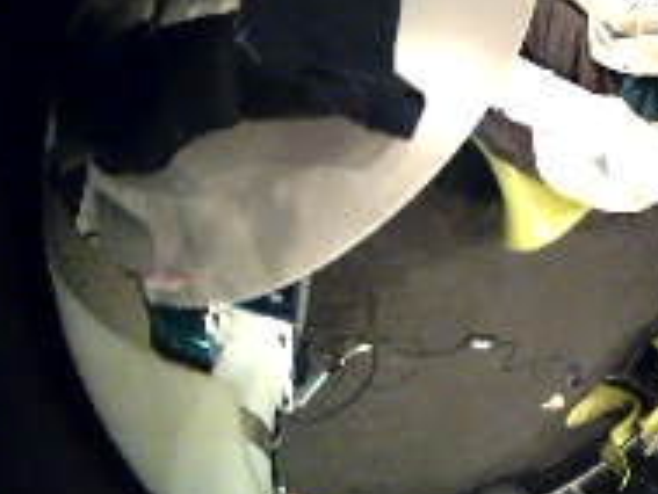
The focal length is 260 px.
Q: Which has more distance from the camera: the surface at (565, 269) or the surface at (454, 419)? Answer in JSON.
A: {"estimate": "surface at (454, 419)"}
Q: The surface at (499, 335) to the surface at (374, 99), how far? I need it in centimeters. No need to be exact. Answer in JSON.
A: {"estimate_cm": 140}
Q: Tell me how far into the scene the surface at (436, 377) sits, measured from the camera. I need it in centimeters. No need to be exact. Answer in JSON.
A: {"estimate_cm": 131}
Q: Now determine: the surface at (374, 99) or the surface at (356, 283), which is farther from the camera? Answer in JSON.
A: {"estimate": "surface at (356, 283)"}
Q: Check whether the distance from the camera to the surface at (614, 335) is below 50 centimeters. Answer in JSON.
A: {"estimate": false}
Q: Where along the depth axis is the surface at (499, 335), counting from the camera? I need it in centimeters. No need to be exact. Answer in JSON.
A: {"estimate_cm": 119}
